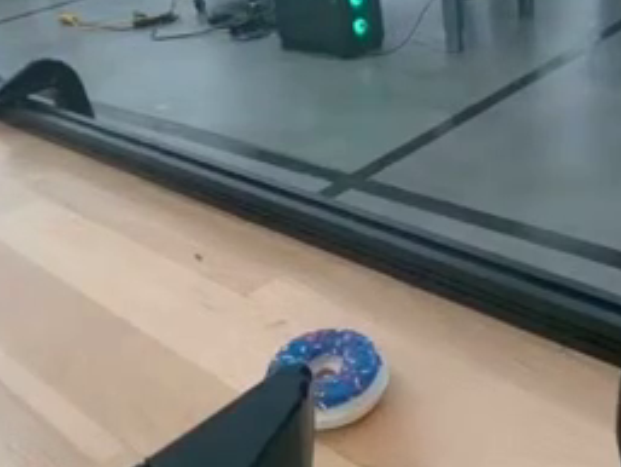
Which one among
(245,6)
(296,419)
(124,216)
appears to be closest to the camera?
(296,419)

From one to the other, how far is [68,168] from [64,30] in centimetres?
424.5

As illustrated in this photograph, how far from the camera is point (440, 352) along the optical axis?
0.330m

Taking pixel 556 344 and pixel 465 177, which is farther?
pixel 465 177

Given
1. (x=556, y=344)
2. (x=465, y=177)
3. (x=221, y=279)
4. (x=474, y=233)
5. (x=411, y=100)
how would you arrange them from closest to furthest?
(x=556, y=344) → (x=221, y=279) → (x=474, y=233) → (x=465, y=177) → (x=411, y=100)

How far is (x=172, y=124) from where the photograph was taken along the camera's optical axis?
3.175 metres

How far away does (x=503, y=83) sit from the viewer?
3.010 metres

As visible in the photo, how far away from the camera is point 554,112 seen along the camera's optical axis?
105.31 inches

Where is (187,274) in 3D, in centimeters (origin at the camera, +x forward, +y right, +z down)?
(42.5, -6.4, 2.2)

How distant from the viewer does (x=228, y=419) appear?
87mm

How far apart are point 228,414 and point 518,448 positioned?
8.27 inches

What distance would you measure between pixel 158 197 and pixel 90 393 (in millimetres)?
193

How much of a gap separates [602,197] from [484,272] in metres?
1.916

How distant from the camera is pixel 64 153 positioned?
24.30 inches

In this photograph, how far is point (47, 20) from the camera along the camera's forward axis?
4.632m

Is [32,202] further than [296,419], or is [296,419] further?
[32,202]

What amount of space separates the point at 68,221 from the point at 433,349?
27.4 centimetres

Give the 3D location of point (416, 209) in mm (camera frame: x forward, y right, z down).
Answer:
(2248, 310, -68)

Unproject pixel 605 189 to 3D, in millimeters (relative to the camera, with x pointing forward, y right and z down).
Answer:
(2157, 836, -124)

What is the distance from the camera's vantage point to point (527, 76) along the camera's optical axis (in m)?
3.020

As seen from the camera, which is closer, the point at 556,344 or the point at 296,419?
the point at 296,419

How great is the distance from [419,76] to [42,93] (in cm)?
264.0

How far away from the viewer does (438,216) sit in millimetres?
2182
